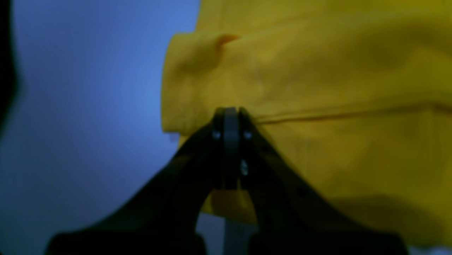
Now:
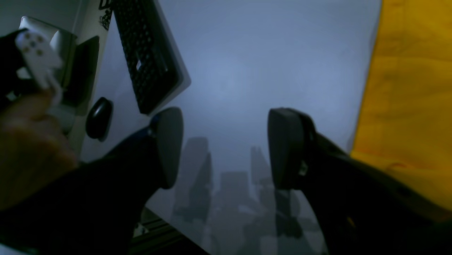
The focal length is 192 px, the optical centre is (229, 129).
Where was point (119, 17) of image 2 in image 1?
out of view
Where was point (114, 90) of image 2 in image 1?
out of view
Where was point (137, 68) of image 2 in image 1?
out of view
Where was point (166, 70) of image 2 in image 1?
out of view
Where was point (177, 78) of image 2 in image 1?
out of view
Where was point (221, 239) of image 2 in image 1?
out of view
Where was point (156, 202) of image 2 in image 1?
out of view
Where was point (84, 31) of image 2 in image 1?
out of view
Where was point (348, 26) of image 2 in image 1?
out of view
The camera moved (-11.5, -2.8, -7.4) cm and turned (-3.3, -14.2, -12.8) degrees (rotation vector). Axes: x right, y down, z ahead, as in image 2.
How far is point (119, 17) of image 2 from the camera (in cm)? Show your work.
In image 1: out of view, so can't triangulate
Depth by eye ≈ 49.7 cm
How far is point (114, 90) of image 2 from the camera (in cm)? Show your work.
In image 1: out of view, so can't triangulate
Depth by eye ≈ 52.6 cm
